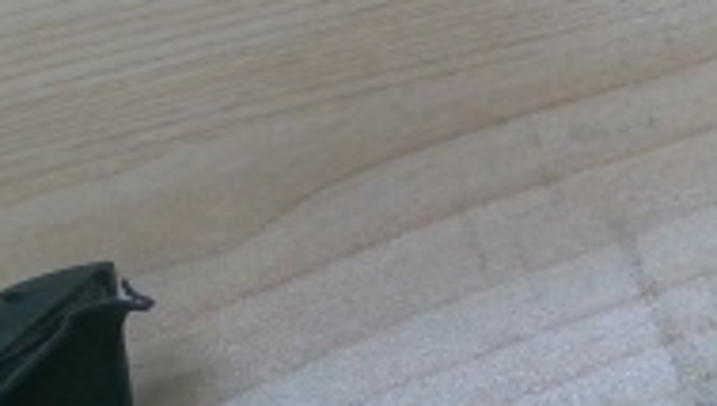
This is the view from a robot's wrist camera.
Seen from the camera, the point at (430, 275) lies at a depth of 4.2in.
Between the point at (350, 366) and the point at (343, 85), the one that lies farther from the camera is the point at (343, 85).
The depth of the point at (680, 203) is 4.2in.
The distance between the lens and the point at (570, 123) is 4.5in.
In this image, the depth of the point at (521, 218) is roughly 4.3in.
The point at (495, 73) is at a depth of 4.7in.
